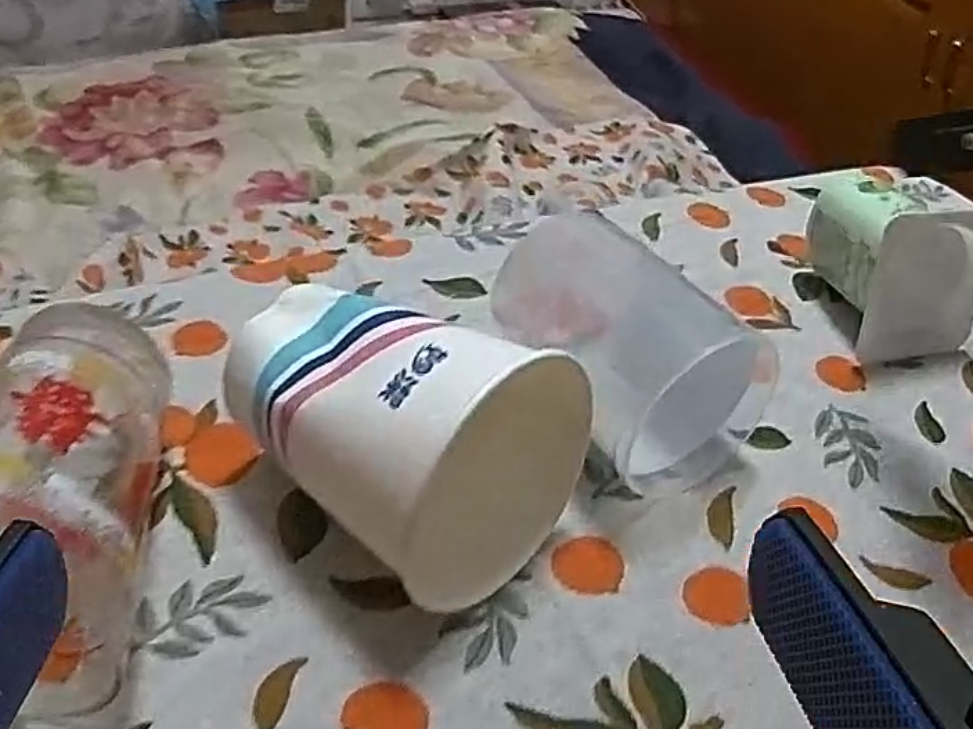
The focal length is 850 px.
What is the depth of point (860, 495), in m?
0.242
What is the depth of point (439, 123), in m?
1.109
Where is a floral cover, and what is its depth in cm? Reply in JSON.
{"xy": [164, 133], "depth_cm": 110.2}
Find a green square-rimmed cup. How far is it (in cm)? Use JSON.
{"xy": [897, 264], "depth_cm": 27.7}
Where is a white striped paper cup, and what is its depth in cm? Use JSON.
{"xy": [413, 437], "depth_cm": 18.7}
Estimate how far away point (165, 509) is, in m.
0.243
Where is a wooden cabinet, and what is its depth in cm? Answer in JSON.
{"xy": [897, 22], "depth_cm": 135.6}
